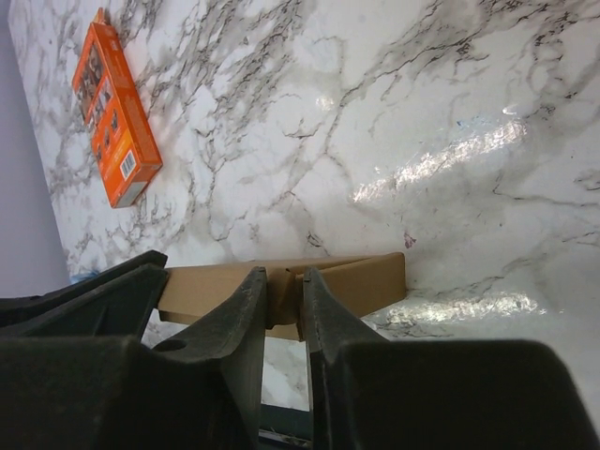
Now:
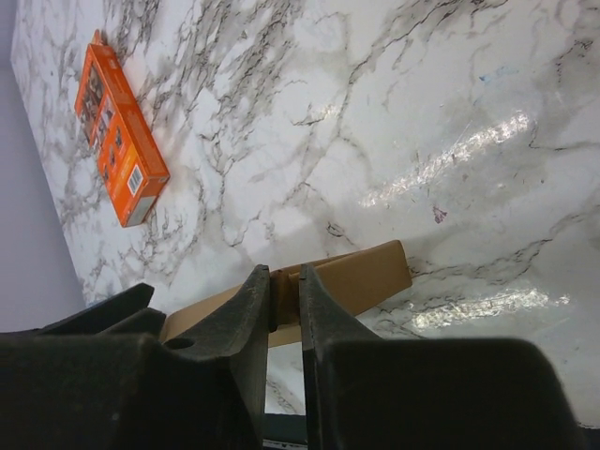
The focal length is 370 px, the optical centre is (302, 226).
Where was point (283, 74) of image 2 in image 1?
[280, 86]
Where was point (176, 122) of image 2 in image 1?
[173, 113]
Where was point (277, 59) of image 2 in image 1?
[275, 70]
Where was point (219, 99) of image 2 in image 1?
[217, 99]
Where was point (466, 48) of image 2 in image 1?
[448, 92]
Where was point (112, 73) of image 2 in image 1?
[113, 55]
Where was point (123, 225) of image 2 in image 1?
[112, 206]
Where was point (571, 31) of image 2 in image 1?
[538, 95]
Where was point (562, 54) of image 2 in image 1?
[528, 114]
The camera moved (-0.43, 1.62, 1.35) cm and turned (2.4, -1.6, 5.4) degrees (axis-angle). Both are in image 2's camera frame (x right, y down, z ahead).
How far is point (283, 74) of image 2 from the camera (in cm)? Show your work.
In image 1: (280, 86)
Lens distortion: small
Corrected for the turn = (280, 86) rotated by (-2.4, 1.6, -5.4) degrees = (278, 106)
Shift in y = 106 − 74 = 32 px
Pixels from centre = 106 − 226 = -120 px
Depth = (focal length × move down − pixels from centre × move ahead) ÷ shift = (370 × 1.62 − (-120) × 1.35) ÷ 32 = (599.4 − (-162)) ÷ 32 = 761.4 ÷ 32 = 23.8 cm
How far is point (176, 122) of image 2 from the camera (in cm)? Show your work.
In image 1: (173, 113)
Lens distortion: small
Corrected for the turn = (173, 113) rotated by (-2.4, 1.6, -5.4) degrees = (177, 143)
Shift in y = 143 − 122 = 21 px
Pixels from centre = 143 − 226 = -83 px
Depth = (focal length × move down − pixels from centre × move ahead) ÷ shift = (370 × 1.62 − (-83) × 1.35) ÷ 21 = (599.4 − (-112.05)) ÷ 21 = 711.45 ÷ 21 = 33.9 cm
